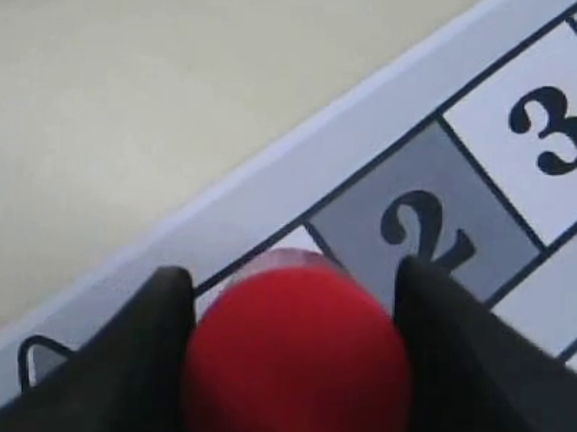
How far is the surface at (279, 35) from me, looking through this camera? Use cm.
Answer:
About 19.5 cm from the camera.
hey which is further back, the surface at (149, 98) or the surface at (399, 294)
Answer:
That would be the surface at (149, 98).
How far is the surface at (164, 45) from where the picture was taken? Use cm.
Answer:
That's 19.3 cm.
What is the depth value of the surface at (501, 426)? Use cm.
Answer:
Depth: 7.1 cm.
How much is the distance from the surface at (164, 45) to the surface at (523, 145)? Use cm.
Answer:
Around 10.2 cm.
